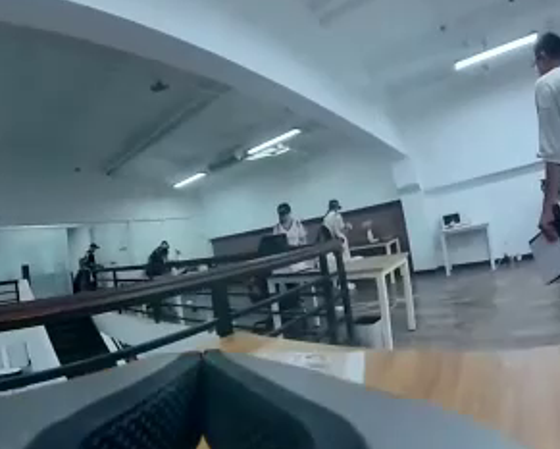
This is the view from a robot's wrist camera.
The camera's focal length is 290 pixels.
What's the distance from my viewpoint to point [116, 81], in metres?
3.01m
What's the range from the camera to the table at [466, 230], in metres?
4.64m
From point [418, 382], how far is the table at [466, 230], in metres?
4.94m
